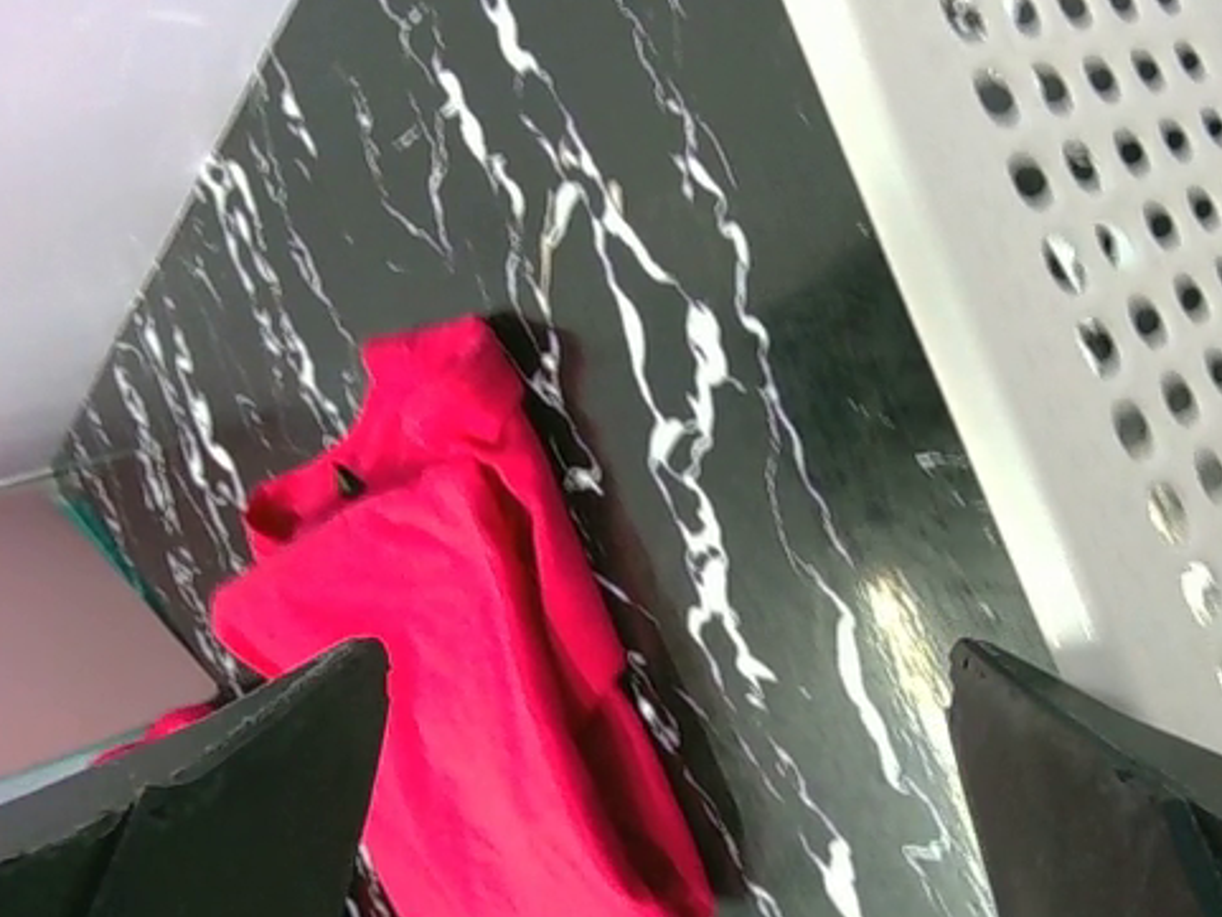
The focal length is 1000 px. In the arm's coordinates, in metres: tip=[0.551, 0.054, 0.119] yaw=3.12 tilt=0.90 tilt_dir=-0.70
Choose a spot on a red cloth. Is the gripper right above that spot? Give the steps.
Red cloth: pixel (524, 824)
Going straight down, the gripper lands at: (999, 498)
Offset right in the picture ≈ -0.142 m
Offset up in the picture ≈ -0.141 m
Picture right, in the arm's axes = (cos(yaw), sin(yaw)) = (cos(3.12), sin(3.12)) = (-1.000, 0.022)
Picture up, in the arm's axes = (-sin(yaw), cos(yaw)) = (-0.022, -1.000)
Move = offset right * picture right + offset up * picture up = -0.142 * (-1.000, 0.022) + (-0.141) * (-0.022, -1.000) = (0.145, 0.138) m
New position = tip + move = (0.551, 0.054) + (0.145, 0.138) = (0.696, 0.192) m
Distance to move = sqrt(0.145^2 + 0.138^2) = 0.200 m
Lined up (within 0.02 m)? 0.200 >= 0.02, so no
